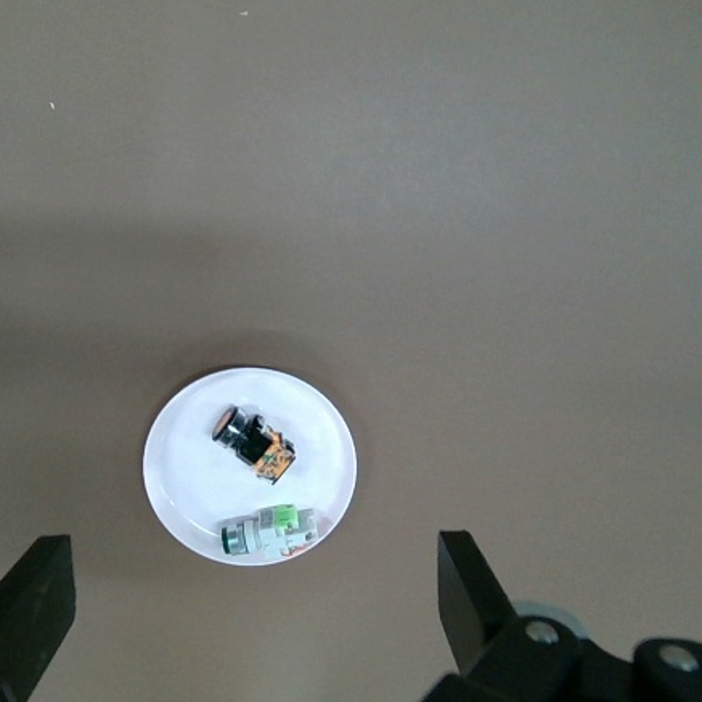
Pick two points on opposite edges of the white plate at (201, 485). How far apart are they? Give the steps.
Real span ≈ 18.5 cm
Edges: (143, 466), (355, 466)
Span in the image = 355 - 143 = 212 px
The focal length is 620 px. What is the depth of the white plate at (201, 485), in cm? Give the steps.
Depth = focal length × real span / span in the image = 620 × 18.5 / 212 = 54.1 cm
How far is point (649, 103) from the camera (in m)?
0.50
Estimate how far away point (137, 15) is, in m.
0.48
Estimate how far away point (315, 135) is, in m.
0.50
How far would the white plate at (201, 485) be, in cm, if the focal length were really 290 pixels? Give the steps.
Depth = focal length × real span / span in the image = 290 × 18.5 / 212 = 25.3 cm
